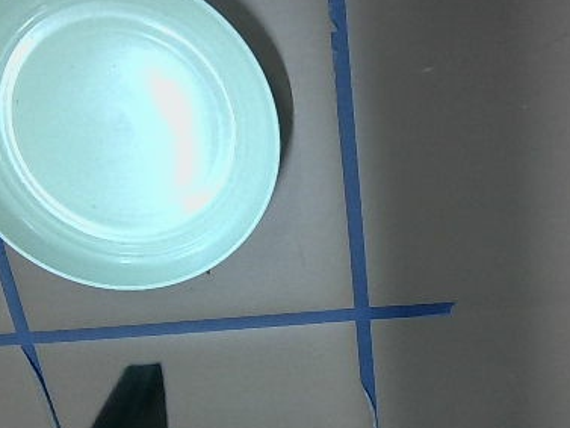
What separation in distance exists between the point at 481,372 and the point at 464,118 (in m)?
0.184

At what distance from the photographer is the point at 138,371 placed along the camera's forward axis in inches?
5.52

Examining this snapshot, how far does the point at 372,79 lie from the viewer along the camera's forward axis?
41.4 cm

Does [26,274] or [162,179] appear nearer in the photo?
[162,179]

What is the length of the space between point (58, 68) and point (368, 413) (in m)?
0.312

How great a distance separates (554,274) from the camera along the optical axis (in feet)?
1.490

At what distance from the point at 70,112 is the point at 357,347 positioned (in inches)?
9.52

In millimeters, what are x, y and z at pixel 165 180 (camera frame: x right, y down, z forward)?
(-74, -21, 442)

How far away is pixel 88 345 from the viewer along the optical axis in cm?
50.4

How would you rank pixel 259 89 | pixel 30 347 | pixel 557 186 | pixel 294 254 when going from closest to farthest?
pixel 259 89
pixel 557 186
pixel 294 254
pixel 30 347

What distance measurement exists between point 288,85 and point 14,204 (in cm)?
18.5

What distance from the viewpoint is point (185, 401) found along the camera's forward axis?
1.695 feet

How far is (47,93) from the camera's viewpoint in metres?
0.426

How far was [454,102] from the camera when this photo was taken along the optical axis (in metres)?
0.416

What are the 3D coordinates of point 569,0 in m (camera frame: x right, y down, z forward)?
(0.160, -0.120, 0.387)

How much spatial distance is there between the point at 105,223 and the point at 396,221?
18.5cm

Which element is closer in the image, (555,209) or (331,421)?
(555,209)

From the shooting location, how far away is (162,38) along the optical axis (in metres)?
0.406

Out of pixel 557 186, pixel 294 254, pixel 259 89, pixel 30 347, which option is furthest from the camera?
pixel 30 347

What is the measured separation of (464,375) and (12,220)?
12.47 inches

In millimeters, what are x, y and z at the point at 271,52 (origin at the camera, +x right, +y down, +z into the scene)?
(-8, -95, 413)

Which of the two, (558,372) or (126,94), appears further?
(558,372)

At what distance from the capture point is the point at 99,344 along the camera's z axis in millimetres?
503
